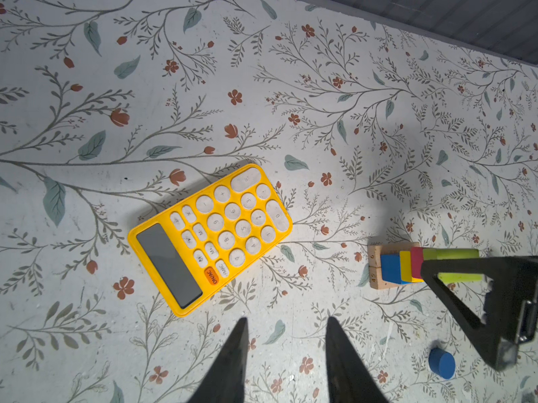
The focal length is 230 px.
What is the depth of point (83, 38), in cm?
22.0
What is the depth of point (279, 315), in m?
0.25
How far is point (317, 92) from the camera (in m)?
0.30
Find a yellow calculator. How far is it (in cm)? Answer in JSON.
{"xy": [208, 237], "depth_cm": 21.9}
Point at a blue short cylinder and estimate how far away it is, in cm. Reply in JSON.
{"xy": [441, 363], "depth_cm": 29.2}
